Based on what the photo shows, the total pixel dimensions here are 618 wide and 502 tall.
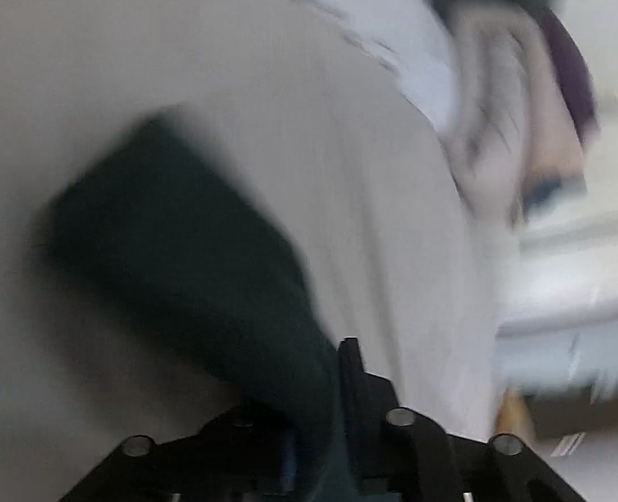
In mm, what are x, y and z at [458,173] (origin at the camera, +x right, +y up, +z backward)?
(447, 235, -978)

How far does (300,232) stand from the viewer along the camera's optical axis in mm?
254

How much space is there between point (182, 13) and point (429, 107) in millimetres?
792

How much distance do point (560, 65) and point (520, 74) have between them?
0.152m

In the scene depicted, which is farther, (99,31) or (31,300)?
(99,31)

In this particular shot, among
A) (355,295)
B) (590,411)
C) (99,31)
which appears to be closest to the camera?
(99,31)

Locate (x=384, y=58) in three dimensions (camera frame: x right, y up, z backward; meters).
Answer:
(0.134, 0.354, -0.572)

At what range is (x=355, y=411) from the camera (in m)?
0.085

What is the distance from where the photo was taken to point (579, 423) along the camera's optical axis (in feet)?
6.660

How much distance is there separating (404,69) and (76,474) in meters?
0.790

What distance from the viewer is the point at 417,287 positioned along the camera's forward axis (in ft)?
1.503

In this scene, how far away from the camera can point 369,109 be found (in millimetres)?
449

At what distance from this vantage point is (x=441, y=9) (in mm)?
931

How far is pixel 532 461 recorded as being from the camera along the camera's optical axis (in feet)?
0.185

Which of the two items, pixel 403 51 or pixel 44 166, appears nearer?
pixel 44 166

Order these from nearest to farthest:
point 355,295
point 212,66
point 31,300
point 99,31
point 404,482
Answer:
point 404,482 < point 31,300 < point 99,31 < point 212,66 < point 355,295

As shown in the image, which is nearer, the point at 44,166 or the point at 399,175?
the point at 44,166

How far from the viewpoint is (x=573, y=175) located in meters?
0.871

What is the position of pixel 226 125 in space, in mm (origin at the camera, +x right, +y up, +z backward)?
(-53, 79, -210)

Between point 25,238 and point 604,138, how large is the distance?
2.691 metres

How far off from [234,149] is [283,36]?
0.161m

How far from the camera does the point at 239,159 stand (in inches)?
8.46

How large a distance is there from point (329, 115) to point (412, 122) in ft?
1.351
